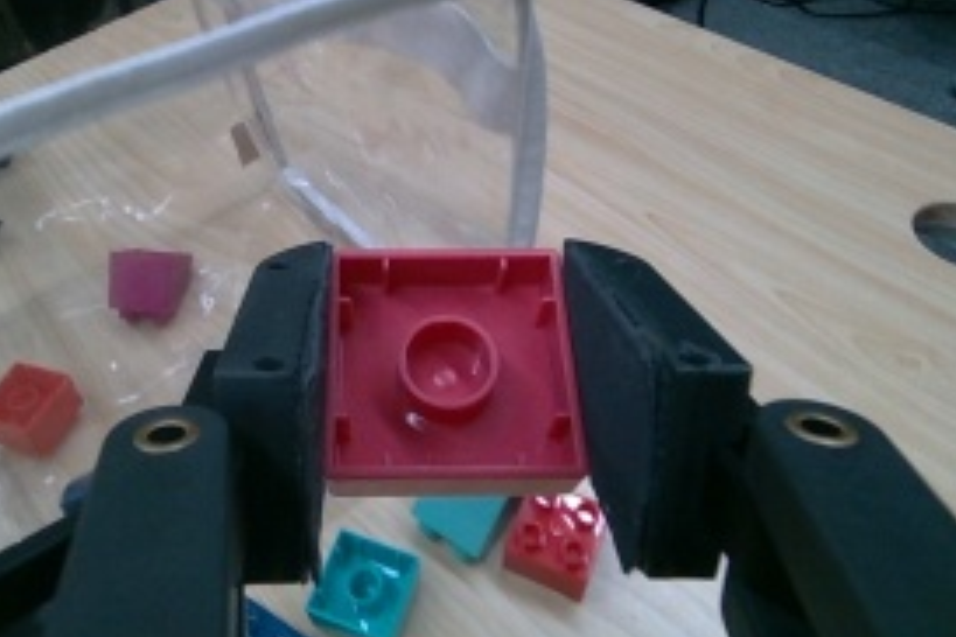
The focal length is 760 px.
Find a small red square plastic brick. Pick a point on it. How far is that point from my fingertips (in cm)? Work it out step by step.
Where the fingertips would meet: pixel (440, 293), depth ≈ 11.2 cm
Small red square plastic brick: pixel (22, 414), depth ≈ 32.5 cm
Ahead = object depth - fingertip depth = 32.5 - 11.2 = 21.3 cm
Right of the fingertips ≈ -16.2 cm
Down from the fingertips ≈ 6.5 cm
Distance = √(ahead² + right² + down²) = √(21.3² + (-16.2)² + 6.5²) = 27.5 cm
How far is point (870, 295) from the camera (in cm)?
36.3
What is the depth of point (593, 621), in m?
0.274
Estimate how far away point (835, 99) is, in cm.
46.6
